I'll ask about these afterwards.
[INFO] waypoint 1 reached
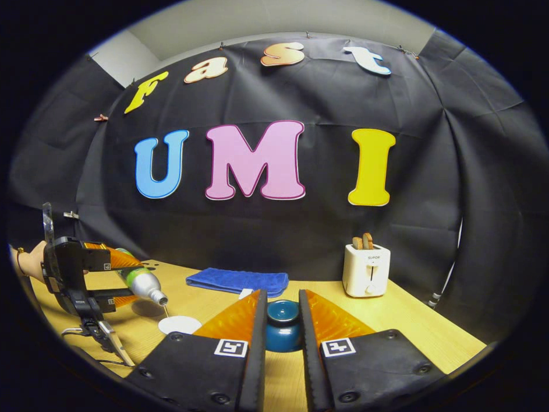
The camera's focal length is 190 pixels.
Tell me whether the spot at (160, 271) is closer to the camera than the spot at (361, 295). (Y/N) N.
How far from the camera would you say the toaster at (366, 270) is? 393 mm, roughly.
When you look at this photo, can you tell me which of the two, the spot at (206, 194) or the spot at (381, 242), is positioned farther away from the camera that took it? The spot at (206, 194) is farther.
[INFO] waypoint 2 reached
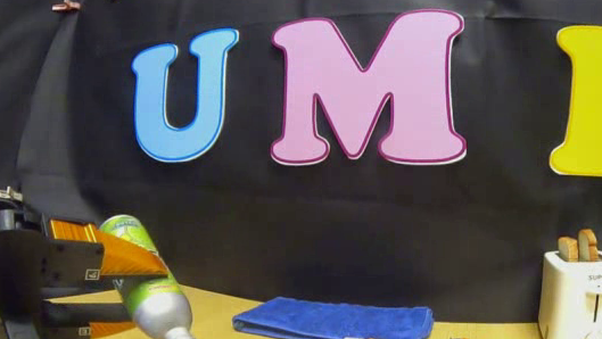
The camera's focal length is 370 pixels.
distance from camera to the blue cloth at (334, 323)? It's about 566 mm away.
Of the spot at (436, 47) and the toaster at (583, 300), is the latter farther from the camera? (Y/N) N.
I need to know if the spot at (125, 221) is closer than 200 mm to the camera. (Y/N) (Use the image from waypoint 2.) N.
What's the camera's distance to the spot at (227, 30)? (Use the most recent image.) I'd estimate 754 mm.
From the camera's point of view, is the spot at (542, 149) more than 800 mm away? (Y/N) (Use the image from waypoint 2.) N.
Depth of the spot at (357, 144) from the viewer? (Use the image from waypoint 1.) Looks like 522 mm.
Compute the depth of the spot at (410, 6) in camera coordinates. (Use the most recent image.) 573 mm.
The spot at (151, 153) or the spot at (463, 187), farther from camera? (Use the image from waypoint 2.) The spot at (151, 153) is more distant.
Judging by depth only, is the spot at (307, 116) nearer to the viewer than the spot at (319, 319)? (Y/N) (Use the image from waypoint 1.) N.
